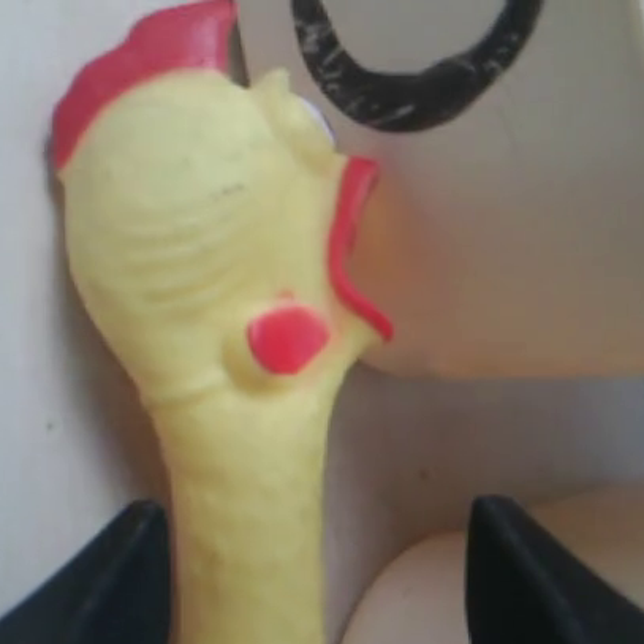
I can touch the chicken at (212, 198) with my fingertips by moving 0.7 in left, 2.0 in up and 1.1 in forward.
